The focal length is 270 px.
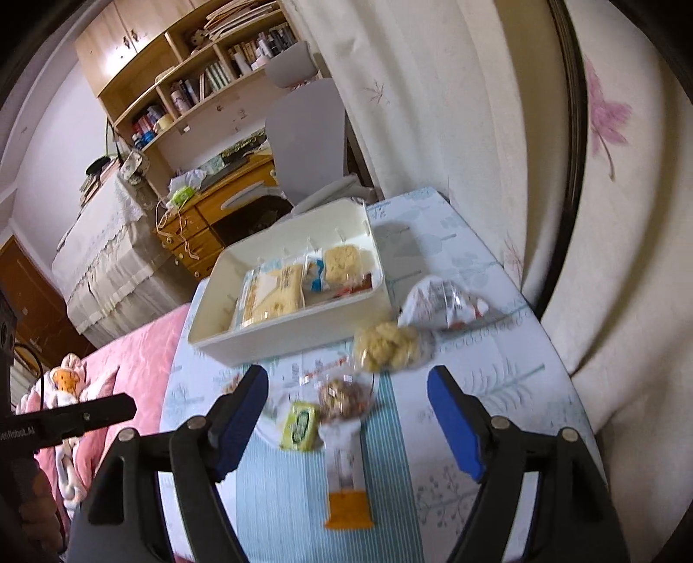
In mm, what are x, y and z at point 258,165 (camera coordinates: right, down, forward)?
(-411, -616, 1066)

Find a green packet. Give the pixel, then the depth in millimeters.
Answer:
(299, 427), 282 millimeters

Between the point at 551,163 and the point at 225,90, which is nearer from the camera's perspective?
the point at 551,163

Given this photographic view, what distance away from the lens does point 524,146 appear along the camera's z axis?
0.502 ft

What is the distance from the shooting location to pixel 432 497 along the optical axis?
0.197 m

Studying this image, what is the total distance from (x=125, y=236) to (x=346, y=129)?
1.384 metres

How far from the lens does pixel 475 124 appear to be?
0.691 ft

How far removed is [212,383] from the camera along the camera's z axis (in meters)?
0.399

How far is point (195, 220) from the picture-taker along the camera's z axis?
1.201m

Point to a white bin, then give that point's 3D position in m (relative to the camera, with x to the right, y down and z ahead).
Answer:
(299,329), at (-0.061, 0.039, 0.329)

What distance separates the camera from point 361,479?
228 millimetres

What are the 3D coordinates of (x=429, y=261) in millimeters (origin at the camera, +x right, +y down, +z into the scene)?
(130, -59, 404)

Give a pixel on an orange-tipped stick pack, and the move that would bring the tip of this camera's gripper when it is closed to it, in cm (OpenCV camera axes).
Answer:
(349, 490), offset (0.0, 15.5, 8.6)

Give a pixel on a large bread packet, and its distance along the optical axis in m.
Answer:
(271,295), 0.379 m

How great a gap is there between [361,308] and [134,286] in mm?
1694

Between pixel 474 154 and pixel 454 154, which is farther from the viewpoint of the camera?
pixel 454 154

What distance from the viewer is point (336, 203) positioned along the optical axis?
1.487ft

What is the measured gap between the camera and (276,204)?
1705mm

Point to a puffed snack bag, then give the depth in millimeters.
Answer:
[386,347], 300 millimeters

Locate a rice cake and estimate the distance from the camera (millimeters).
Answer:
(342, 262), 420 millimeters

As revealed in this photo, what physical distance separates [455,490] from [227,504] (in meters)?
0.284

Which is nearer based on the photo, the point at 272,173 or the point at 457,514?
the point at 457,514

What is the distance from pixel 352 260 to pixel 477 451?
373mm
